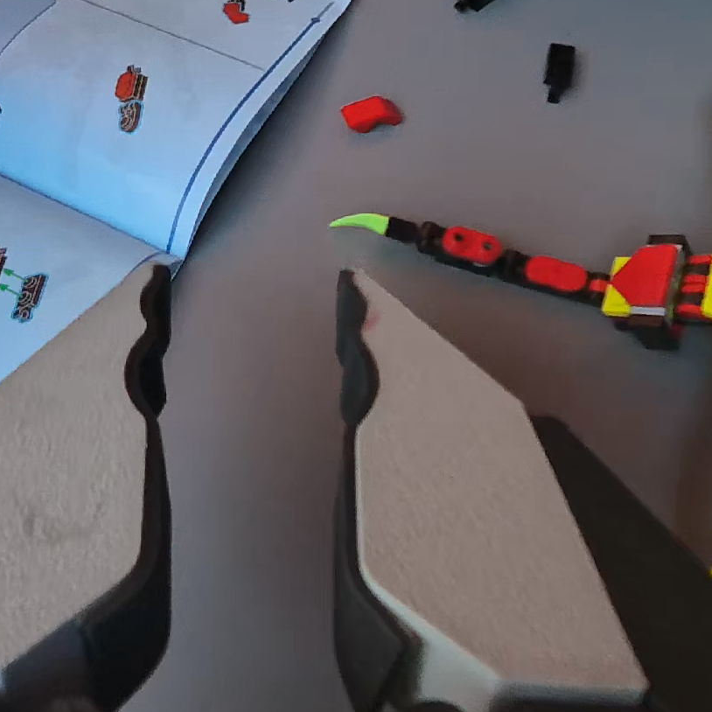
the spot at x=21, y=534 observed depth = 3in
the spot at x=582, y=486 observed depth = 3in
the spot at x=97, y=420 observed depth = 3in
